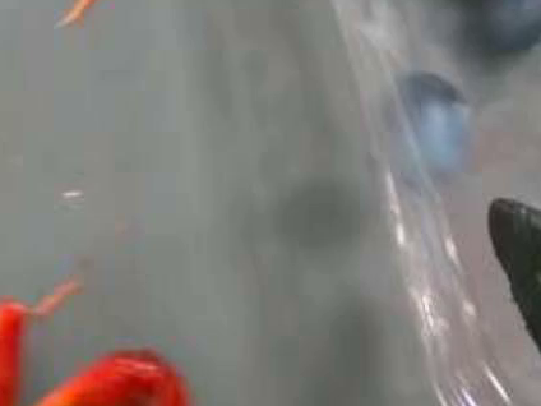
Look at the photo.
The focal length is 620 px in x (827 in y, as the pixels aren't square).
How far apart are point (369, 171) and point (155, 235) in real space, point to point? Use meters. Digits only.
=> 0.06
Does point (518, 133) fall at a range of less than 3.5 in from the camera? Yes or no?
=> no
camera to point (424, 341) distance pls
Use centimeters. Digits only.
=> 16
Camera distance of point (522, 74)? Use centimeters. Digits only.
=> 19
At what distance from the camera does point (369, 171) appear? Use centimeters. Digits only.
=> 18
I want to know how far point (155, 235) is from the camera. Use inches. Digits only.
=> 7
